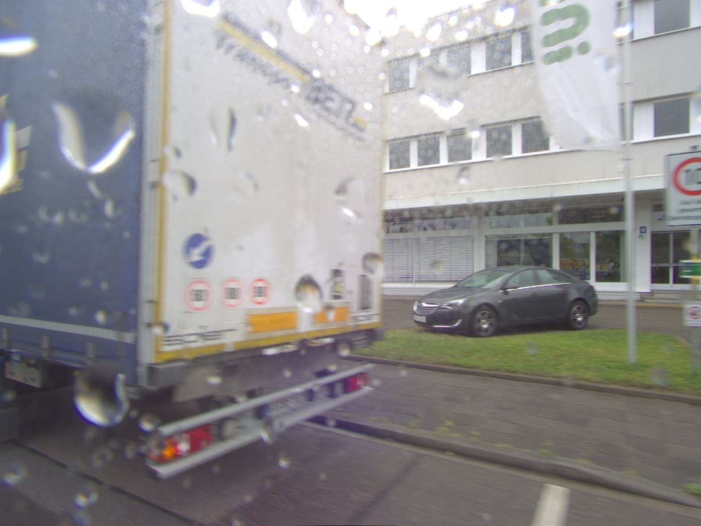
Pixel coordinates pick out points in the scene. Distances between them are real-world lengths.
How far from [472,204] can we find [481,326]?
9.19 m

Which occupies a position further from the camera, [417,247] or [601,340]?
[417,247]

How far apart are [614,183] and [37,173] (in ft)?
54.2

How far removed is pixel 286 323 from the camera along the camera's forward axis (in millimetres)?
3044

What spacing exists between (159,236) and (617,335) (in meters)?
9.53

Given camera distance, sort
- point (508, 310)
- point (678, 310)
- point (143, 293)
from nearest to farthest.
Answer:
point (143, 293) → point (508, 310) → point (678, 310)

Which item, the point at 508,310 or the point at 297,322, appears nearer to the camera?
the point at 297,322

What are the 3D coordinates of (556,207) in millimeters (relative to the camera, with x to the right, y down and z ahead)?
(8362, -2141, 17616)

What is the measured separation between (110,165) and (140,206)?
0.35 m

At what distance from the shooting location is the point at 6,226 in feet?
10.2

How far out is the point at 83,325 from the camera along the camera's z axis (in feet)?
7.96

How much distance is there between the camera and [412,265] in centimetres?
2038

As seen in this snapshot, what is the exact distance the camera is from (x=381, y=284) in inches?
164

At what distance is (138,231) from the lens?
2264 mm

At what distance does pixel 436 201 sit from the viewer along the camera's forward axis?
58.4 ft

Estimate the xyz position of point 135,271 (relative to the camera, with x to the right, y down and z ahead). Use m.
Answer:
(-1.13, 0.04, 2.25)

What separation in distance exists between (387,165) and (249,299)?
7.23ft

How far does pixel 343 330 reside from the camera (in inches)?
146

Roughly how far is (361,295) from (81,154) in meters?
2.38

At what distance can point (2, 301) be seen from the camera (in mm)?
3034

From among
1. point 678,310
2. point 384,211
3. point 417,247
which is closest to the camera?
point 384,211

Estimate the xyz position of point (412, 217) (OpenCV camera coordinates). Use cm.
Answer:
(295, -208, 2047)

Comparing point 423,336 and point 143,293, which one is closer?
point 143,293
